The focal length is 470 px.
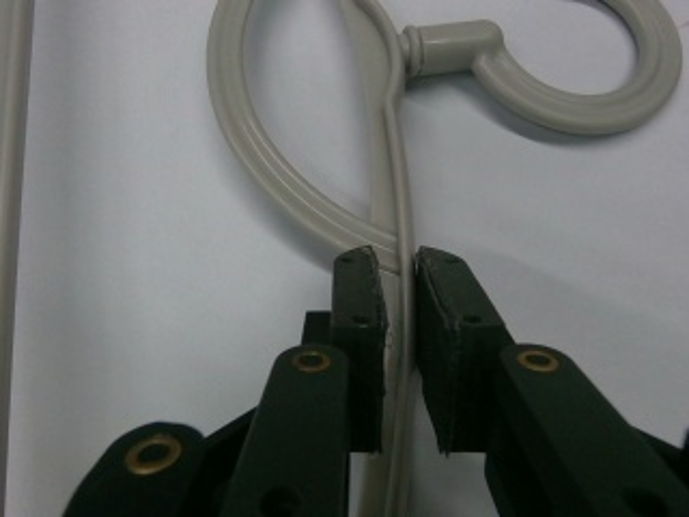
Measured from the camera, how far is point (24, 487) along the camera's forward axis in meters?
0.10

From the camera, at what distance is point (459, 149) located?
0.416 ft

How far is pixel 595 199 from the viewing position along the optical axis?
0.12 metres

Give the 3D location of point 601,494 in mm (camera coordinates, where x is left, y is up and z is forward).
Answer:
(-26, -23, 46)

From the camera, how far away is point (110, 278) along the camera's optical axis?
0.12m

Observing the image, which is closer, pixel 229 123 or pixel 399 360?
pixel 399 360

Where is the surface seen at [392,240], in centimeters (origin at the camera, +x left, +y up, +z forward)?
(-1.0, 0.4, 9.7)

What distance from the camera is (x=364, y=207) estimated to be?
0.11 m

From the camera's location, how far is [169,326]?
0.12m

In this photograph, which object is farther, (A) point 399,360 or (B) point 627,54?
(B) point 627,54

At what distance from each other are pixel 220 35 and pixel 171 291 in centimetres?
6.8

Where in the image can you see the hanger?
(380,194)

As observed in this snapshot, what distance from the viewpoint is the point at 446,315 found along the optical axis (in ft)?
0.25

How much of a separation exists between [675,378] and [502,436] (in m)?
0.06

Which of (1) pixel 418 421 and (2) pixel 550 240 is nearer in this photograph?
(1) pixel 418 421

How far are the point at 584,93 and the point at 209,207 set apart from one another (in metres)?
0.11

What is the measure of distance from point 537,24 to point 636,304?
8.7 cm

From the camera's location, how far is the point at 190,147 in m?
0.13
